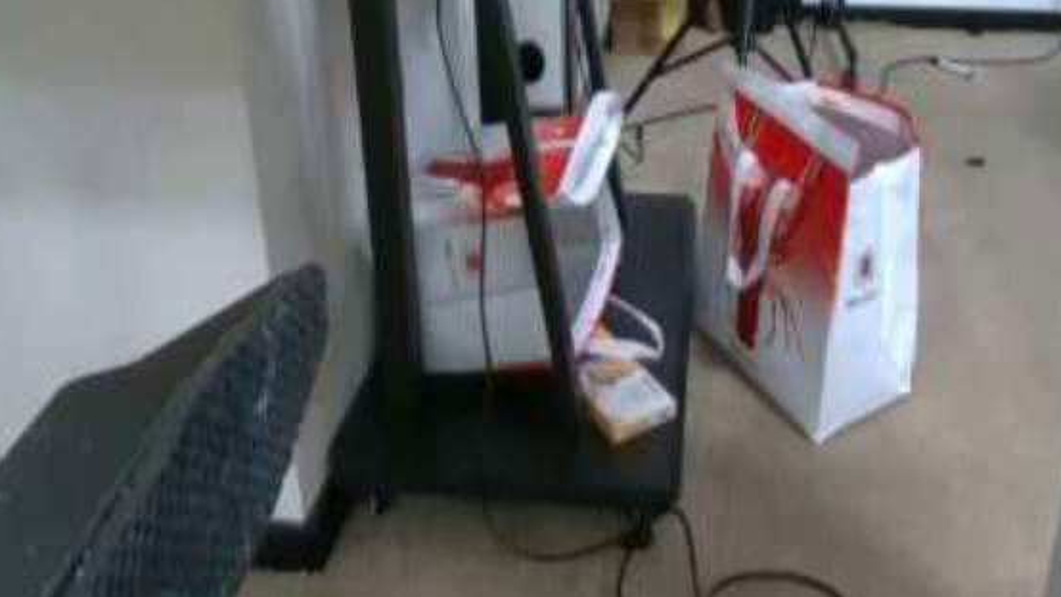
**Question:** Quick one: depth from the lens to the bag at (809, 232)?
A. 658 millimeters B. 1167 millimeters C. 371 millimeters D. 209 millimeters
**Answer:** B

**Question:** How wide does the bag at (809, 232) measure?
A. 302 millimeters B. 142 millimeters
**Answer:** A

